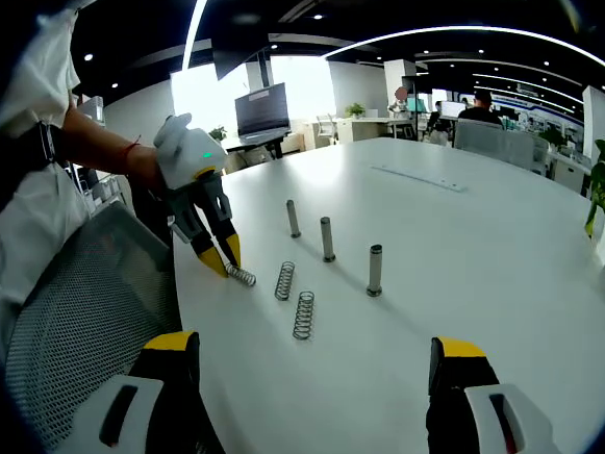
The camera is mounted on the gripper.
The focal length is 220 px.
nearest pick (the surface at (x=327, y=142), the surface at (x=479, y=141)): the surface at (x=479, y=141)
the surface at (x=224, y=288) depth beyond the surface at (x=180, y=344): 17.4 centimetres
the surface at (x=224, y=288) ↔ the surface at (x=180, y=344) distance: 18.0 centimetres
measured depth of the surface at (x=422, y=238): 28.5 centimetres
